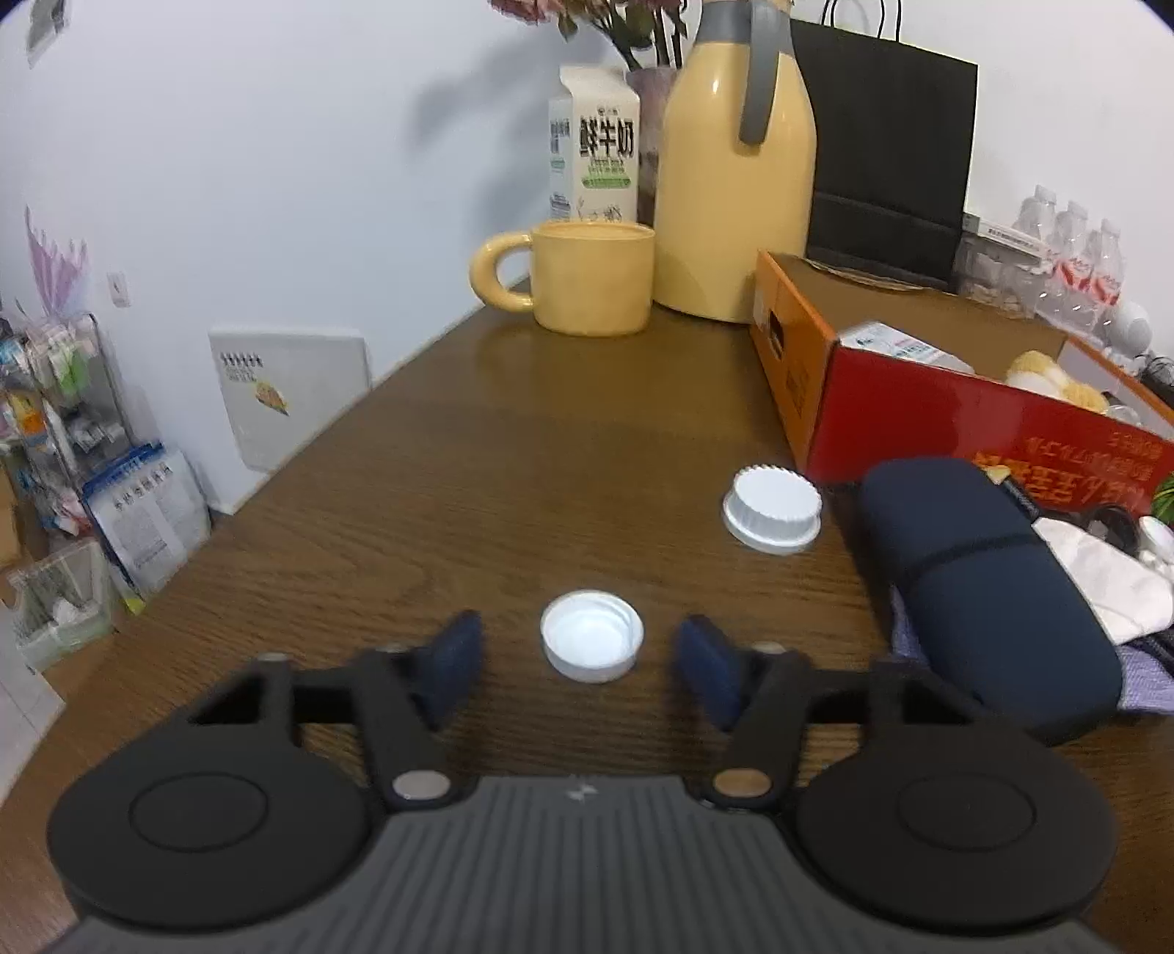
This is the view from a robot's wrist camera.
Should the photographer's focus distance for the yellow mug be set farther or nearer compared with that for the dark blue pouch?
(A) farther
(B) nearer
(A)
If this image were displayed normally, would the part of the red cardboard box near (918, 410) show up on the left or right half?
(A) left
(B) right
(B)
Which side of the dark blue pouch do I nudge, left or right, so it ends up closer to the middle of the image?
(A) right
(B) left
(A)
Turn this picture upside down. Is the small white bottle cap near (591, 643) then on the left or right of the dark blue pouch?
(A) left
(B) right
(B)
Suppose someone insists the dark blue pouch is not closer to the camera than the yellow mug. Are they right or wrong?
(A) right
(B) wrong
(B)
